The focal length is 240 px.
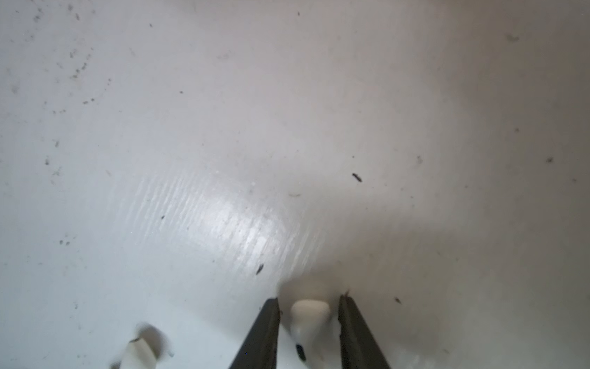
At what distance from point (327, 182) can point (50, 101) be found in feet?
0.40

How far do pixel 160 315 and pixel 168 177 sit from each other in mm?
59

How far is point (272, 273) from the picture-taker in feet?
0.33

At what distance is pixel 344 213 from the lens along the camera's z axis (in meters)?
0.09

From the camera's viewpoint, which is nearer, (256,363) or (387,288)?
(256,363)

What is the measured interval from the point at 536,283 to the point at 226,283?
0.12 m

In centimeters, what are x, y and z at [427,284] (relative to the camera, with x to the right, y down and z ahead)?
(5.2, 3.7, 9.1)

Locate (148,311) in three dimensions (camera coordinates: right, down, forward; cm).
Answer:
(-6.5, 5.3, 11.2)

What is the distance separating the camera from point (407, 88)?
8.2 cm

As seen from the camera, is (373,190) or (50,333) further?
(50,333)

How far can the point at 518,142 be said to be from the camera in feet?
0.26

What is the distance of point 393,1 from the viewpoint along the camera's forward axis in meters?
0.08

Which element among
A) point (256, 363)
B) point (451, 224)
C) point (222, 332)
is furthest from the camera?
point (222, 332)

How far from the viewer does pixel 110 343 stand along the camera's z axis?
0.385ft

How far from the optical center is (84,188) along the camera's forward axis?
0.356 ft

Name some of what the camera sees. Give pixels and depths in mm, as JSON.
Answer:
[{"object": "white earbud", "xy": [307, 319], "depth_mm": 95}]

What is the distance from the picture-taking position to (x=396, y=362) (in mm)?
98
